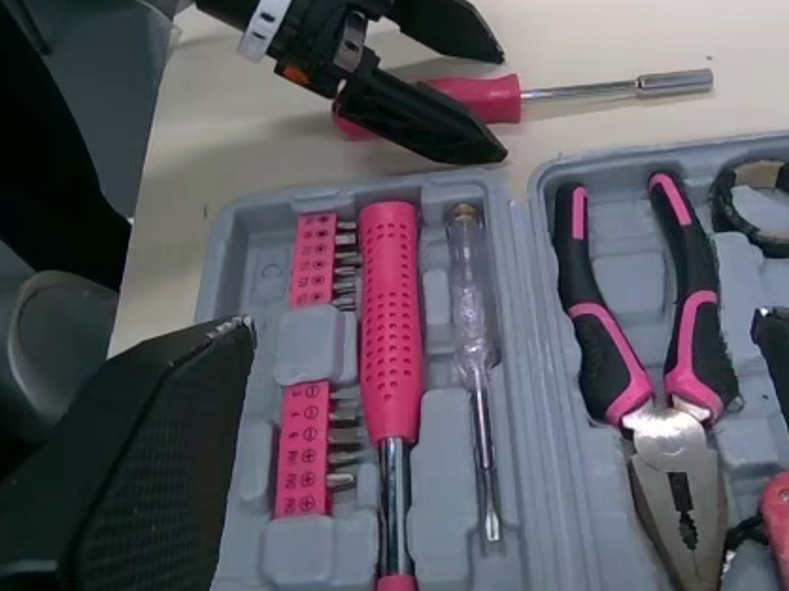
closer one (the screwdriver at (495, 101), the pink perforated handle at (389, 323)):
The pink perforated handle.
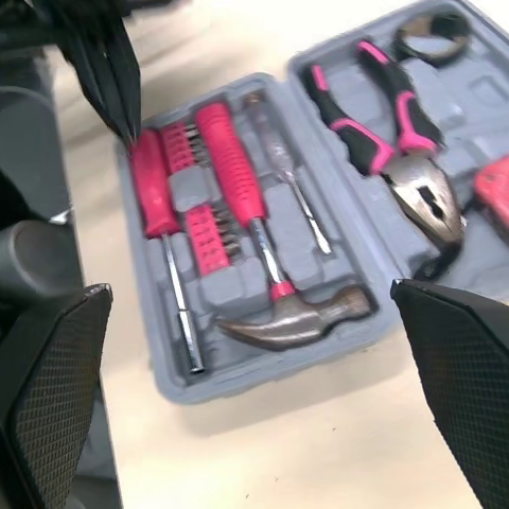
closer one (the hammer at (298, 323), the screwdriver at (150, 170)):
The hammer.
